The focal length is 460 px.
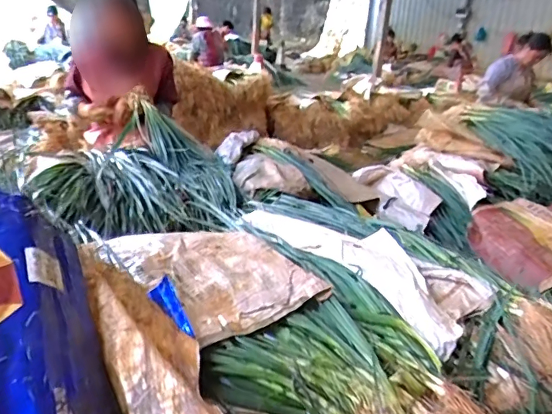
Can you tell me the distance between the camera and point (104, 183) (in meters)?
1.436

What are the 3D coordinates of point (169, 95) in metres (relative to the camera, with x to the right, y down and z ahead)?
(-0.481, -0.502, 2.062)

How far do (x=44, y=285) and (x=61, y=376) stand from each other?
0.331 feet

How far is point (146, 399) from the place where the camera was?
1.506 ft

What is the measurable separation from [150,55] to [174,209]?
0.866 meters

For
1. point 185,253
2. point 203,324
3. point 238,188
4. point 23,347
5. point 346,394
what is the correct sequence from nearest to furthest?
point 23,347
point 346,394
point 203,324
point 185,253
point 238,188

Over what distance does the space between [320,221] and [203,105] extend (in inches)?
78.29

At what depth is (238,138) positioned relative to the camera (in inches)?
69.95

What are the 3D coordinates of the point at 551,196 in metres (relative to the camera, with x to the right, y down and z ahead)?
(1.296, -0.048, 2.154)

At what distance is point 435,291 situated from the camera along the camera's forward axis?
32.81 inches

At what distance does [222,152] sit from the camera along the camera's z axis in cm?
173.7

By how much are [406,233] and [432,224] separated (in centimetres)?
113.8

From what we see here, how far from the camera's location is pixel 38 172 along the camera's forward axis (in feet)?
4.651

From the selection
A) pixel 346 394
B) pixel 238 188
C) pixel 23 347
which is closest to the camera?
pixel 23 347

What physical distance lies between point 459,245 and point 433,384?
1460 mm

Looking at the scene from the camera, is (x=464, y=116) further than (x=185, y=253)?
Yes

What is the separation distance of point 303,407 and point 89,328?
10.65 inches

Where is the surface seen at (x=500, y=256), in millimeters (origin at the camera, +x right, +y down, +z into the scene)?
(870, 192, 1774)

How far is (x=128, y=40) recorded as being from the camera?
1.832m

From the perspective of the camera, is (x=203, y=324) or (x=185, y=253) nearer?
(x=203, y=324)

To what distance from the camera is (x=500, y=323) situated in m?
0.739

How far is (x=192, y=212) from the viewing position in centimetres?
133.3
